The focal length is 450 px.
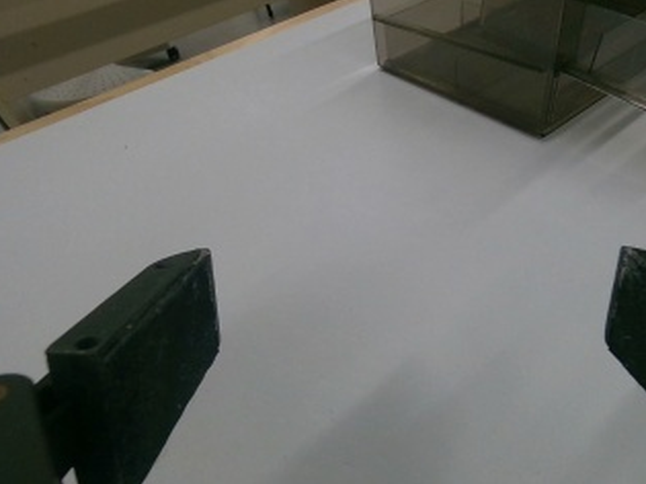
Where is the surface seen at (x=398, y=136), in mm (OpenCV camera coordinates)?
(42, -59, 244)

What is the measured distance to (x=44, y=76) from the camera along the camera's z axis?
1.19 meters

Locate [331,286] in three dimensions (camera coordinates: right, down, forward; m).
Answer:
(0.004, 0.018, 0.180)

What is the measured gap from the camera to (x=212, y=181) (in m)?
0.25

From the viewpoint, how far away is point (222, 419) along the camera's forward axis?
15.0 cm

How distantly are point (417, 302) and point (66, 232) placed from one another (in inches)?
7.28

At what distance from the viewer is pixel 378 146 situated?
0.24 m

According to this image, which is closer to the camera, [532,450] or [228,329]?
[532,450]

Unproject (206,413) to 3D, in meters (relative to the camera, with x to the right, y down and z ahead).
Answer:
(-0.039, 0.057, 0.152)

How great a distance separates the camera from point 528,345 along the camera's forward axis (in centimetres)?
14.4

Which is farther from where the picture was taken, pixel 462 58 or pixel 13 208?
pixel 13 208

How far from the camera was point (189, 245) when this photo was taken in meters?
0.21

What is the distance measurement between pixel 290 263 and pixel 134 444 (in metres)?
0.13

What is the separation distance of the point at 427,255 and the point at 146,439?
13.3 centimetres

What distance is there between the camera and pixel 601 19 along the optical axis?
0.17 m

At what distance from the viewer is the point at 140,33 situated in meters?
1.25

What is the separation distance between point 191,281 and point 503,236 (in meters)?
0.14

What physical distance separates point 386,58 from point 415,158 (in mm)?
100

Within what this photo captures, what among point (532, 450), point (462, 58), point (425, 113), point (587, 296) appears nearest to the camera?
point (532, 450)

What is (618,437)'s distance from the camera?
0.12 meters

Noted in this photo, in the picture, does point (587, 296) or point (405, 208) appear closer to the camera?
point (587, 296)

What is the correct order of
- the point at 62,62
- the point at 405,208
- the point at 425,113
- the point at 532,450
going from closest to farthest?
the point at 532,450
the point at 405,208
the point at 425,113
the point at 62,62

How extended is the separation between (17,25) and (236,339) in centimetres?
127.2
